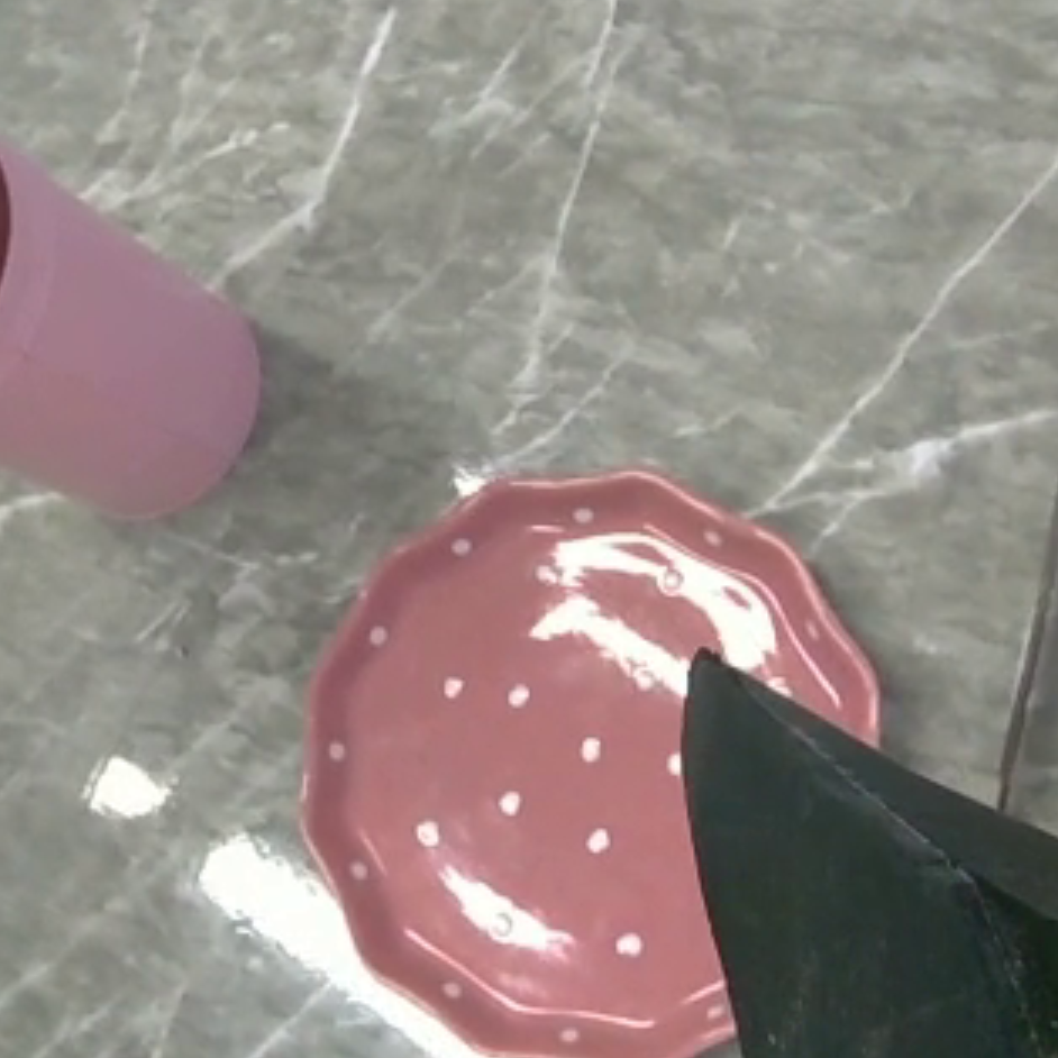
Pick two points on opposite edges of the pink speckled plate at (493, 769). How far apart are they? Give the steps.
True size ≈ 19.1 cm
Edge pixels: (444, 1019), (694, 500)
Apparent size = √((694 - 444)² + (1019 - 500)²) = 576 px
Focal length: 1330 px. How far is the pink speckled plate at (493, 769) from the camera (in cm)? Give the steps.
Depth = focal length · true size / apparent size = 1330 · 19.1 / 576 = 44.1 cm
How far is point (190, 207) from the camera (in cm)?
58.6
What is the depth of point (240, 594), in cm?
53.0
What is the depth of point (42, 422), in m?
0.457
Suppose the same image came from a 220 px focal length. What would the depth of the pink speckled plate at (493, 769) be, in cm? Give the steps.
Depth = focal length · true size / apparent size = 220 · 19.1 / 576 = 7.3 cm
